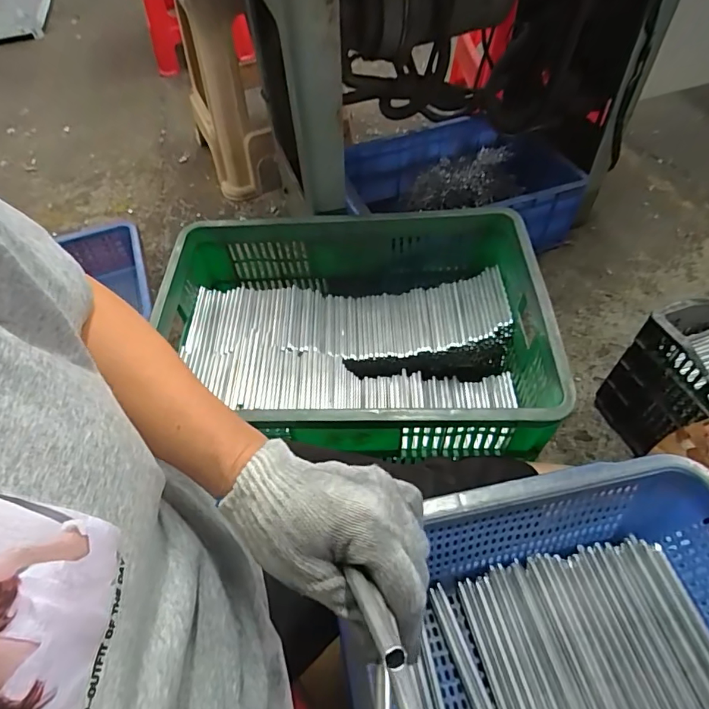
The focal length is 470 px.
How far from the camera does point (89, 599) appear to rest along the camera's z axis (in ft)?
0.538

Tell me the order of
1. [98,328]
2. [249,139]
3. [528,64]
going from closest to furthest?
[98,328] → [528,64] → [249,139]

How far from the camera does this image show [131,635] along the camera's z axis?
0.184m

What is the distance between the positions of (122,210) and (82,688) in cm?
147.9

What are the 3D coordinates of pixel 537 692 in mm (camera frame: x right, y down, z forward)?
(164, 301, 421)

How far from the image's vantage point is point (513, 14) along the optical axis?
1058 mm

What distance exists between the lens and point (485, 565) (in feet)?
1.597

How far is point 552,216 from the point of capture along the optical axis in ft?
3.534

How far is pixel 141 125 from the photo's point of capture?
175.5cm

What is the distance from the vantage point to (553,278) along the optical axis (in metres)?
1.104

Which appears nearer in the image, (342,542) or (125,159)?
(342,542)

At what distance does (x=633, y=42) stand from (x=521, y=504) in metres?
0.953

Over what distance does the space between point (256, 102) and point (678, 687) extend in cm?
156.5

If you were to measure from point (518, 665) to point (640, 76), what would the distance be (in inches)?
40.37

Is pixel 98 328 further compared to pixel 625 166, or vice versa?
pixel 625 166

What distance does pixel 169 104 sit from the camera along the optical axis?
1718 millimetres

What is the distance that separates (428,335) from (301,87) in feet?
1.529

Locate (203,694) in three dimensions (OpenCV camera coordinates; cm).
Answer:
(-8.1, 18.3, 25.1)

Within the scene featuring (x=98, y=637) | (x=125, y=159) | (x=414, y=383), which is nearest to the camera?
(x=98, y=637)

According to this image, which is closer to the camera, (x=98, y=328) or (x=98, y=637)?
(x=98, y=637)

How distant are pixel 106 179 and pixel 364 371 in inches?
45.18

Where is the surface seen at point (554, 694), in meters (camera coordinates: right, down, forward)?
(0.177, 0.301, 0.419)

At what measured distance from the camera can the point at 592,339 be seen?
3.252 feet
